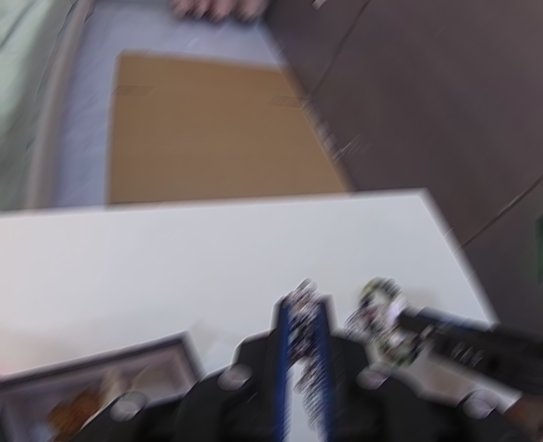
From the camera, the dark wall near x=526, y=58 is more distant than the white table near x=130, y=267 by 11 inches.
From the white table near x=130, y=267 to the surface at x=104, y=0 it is 63 inches.
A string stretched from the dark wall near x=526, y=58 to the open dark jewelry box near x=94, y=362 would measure 32 inches.
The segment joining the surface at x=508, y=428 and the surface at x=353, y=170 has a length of 41 inches.
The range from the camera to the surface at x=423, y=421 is 2 inches.
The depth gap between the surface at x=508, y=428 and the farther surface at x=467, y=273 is 11 inches.
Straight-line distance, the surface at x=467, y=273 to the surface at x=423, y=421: 13 inches.
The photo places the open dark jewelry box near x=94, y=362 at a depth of 5 inches.
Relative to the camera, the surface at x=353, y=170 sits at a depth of 41 inches.
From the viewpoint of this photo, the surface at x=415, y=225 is 14 inches away.
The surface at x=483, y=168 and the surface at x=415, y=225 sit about 17 inches from each other.
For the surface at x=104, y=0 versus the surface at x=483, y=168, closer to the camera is the surface at x=483, y=168.
